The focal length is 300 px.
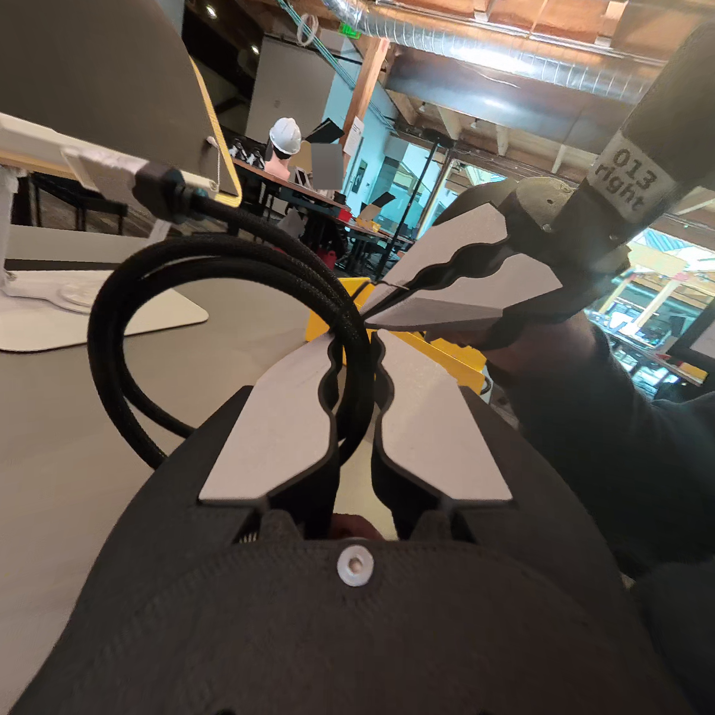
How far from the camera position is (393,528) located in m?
0.264

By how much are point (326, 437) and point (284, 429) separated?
11mm

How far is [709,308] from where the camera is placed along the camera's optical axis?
547mm

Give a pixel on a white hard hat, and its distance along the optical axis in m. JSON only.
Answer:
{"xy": [285, 135], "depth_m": 2.074}

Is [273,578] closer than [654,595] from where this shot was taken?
Yes

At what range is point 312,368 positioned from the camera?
0.331 feet

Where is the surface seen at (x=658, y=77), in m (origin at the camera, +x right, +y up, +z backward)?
(0.126, 0.117, -0.125)

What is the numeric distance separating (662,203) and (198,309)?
49.6cm

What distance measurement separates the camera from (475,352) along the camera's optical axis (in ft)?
1.730

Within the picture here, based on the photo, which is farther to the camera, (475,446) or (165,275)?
(165,275)

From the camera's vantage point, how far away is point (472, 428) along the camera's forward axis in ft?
0.258

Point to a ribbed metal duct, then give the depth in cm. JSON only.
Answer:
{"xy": [483, 50], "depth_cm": 303.1}

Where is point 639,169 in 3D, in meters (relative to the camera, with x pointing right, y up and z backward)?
(0.140, 0.093, -0.149)

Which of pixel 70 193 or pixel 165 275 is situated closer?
pixel 165 275

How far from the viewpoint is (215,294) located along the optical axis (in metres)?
0.529

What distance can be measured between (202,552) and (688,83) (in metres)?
0.222

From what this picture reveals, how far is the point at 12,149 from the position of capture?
0.745 feet

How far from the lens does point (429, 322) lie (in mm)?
138

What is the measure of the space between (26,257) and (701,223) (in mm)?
7496
